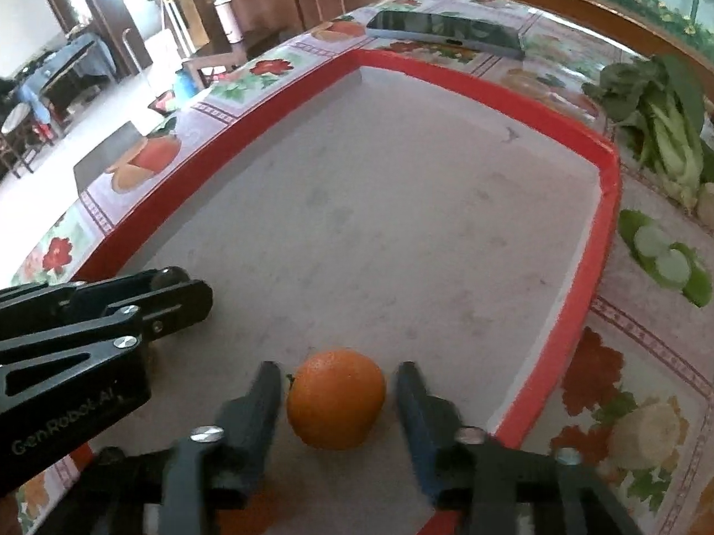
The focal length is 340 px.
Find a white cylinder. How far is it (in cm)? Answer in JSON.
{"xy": [227, 18], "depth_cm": 95.8}
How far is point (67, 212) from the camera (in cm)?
21.2
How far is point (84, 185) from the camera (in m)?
0.746
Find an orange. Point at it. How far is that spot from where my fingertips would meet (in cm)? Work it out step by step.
Where the fingertips would meet: at (337, 376), depth ≈ 12.9 cm
Orange: at (338, 389), depth ≈ 9.4 cm
Ahead = object depth − fingertip depth = 9.4 − 12.9 = -3.5 cm
Right of the fingertips ≈ 0.0 cm
Down from the fingertips ≈ -0.6 cm
Total distance = √(ahead² + right² + down²) = √((-3.5)² + 0.0² + (-0.6)²) = 3.6 cm
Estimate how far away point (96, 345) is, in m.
0.077
